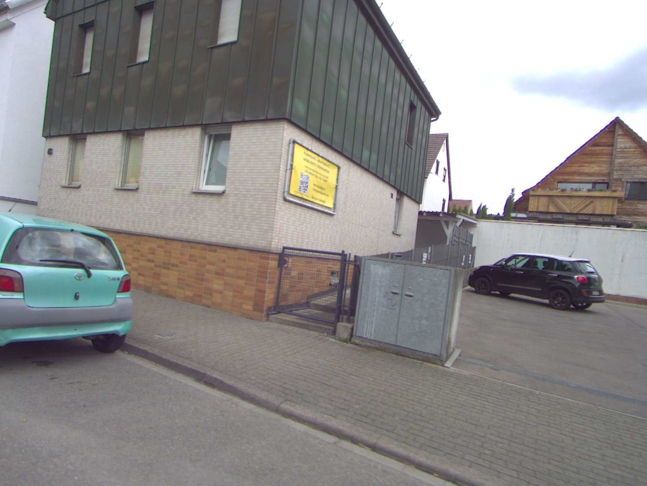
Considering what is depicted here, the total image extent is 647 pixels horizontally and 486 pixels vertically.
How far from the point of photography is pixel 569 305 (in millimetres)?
12752

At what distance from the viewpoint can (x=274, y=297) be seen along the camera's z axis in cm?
716

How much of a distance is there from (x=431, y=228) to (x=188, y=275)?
51.2ft

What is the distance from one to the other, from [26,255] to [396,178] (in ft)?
33.0

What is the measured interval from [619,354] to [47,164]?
46.2ft

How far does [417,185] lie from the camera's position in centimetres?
1424

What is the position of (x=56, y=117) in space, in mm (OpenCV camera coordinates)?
(-7287, -3287, 10556)

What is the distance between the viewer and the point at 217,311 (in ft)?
24.1

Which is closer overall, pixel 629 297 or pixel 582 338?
pixel 582 338

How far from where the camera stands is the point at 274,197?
7094 millimetres

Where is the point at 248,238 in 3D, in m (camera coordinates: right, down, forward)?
(-1.38, -0.07, 7.27)

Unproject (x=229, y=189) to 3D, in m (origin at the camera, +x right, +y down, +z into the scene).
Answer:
(-1.80, -0.98, 7.56)

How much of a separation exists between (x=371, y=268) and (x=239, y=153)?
3362 millimetres

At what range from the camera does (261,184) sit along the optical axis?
7.24 m

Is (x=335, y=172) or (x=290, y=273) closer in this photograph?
(x=290, y=273)

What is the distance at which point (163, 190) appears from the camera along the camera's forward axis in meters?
8.43

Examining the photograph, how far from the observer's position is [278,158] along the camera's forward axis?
7107 millimetres

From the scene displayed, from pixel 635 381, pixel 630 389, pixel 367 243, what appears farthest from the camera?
pixel 367 243

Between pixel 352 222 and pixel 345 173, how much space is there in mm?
1216

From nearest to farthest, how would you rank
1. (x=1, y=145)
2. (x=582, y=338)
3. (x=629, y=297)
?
(x=582, y=338) → (x=1, y=145) → (x=629, y=297)

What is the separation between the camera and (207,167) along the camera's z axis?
8.25m

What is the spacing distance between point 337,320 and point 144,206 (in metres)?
5.15

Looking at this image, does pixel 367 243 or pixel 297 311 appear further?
pixel 367 243
